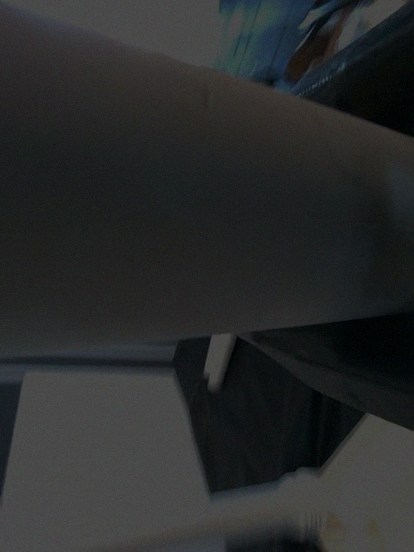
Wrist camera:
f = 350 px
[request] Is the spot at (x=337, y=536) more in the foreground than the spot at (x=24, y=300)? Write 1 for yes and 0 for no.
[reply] 0
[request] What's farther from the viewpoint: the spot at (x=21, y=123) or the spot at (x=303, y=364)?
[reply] The spot at (x=303, y=364), I'd say.
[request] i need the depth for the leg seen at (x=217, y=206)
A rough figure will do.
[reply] Around 47 mm.
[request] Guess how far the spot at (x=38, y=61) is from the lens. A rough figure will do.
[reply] The spot at (x=38, y=61) sits about 39 mm away.
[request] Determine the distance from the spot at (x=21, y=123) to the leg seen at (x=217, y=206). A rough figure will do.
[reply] Approximately 25 mm.
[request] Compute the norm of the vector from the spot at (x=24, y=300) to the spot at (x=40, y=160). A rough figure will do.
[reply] Somewhere around 16 mm.
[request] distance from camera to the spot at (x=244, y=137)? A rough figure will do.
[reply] 49 mm or so.
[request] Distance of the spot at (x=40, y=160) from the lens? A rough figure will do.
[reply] Maybe 39 mm.
